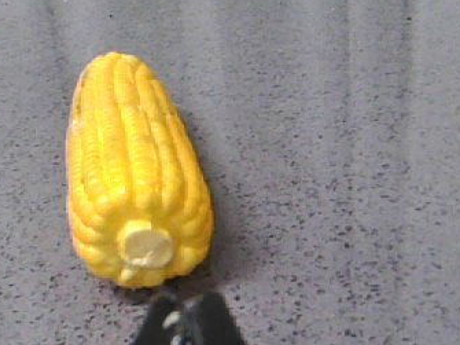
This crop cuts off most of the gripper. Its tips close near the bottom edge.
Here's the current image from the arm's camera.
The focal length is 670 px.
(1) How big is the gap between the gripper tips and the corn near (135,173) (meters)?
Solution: 0.108m
